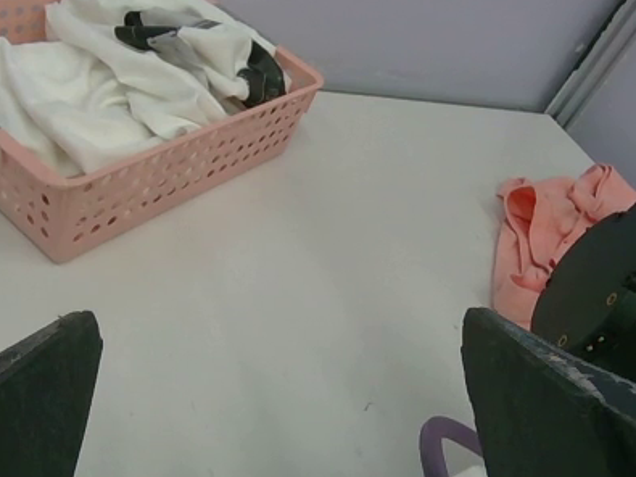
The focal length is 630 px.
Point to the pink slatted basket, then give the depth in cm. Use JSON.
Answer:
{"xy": [86, 203], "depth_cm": 39.9}

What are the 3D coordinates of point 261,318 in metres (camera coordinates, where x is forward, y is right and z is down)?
(0.455, -0.041, 0.058)

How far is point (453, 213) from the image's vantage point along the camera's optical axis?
0.64 m

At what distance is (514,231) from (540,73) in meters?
0.37

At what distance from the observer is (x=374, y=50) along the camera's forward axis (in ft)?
2.53

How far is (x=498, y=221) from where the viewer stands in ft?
2.17

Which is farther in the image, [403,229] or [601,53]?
[601,53]

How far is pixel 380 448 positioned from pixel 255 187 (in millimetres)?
254

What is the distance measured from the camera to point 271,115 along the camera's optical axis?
1.748 feet

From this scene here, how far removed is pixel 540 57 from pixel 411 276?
1.622 feet

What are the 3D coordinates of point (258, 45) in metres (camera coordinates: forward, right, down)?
(0.552, -0.053, -0.169)

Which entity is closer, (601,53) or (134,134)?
(134,134)

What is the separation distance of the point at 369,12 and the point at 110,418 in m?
0.55

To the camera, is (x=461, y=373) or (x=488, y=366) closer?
(x=488, y=366)

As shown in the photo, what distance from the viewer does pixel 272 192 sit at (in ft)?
1.85

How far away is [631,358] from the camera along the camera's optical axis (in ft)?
0.61

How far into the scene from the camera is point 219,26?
0.52 m

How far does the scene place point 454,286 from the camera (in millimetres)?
560
